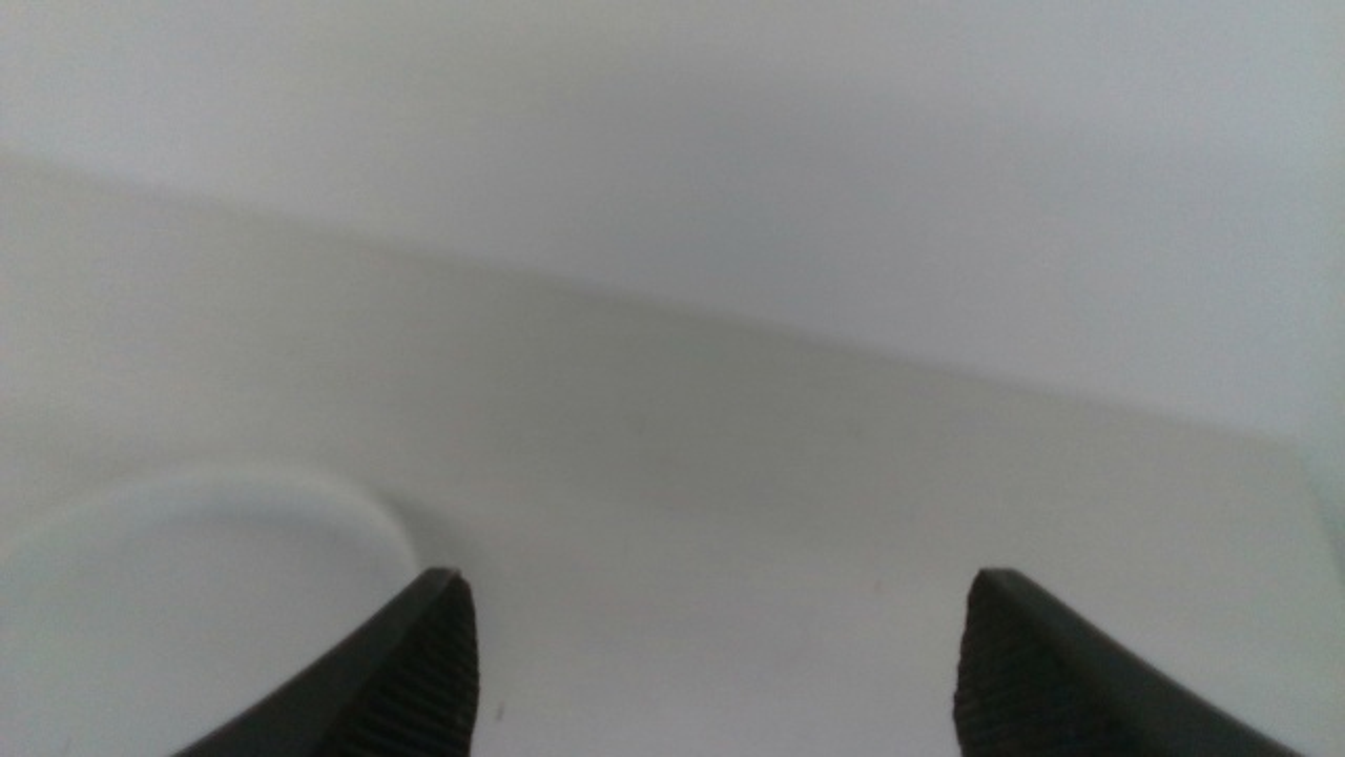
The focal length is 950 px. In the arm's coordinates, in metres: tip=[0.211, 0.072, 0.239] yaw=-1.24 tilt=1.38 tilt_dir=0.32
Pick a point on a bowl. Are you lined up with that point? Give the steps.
Bowl: at (192, 556)
Going straight down, the gripper lands: below the picture
Error right in the picture ≈ -0.216 m
Error up in the picture ≈ 0.246 m
Picture right, in the arm's axes = (cos(yaw), sin(yaw)) = (cos(-1.24), sin(-1.24)) = (0.325, -0.946)
Picture up, in the arm's axes = (-sin(yaw), cos(yaw)) = (0.946, 0.325)
Move = error right × picture right + error up × picture up = -0.216 × (0.325, -0.946) + 0.246 × (0.946, 0.325) = (0.163, 0.284) m
Target = tip + move = (0.211, 0.072) + (0.163, 0.284) = (0.374, 0.356) m
Length of the move = √(0.163² + 0.284²) = 0.327 m
Lined up (within 0.02 m)? 0.327 ≥ 0.02, so no
